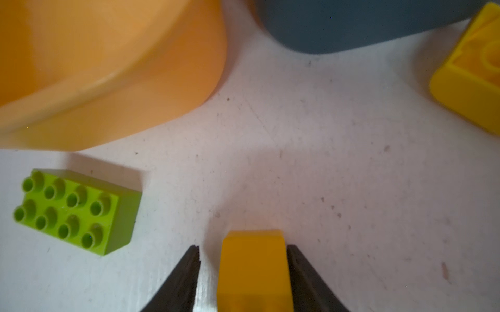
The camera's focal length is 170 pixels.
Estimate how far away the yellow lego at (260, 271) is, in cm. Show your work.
True size ≈ 3.0 cm
Edges: (219, 271), (288, 271)
Size in pixels = 288 - 219 = 69 px
Depth = focal length * true size / size in pixels = 170 * 3.0 / 69 = 7.4 cm
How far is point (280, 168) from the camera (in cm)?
10.3
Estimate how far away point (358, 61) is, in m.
0.102
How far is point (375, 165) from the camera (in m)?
0.095
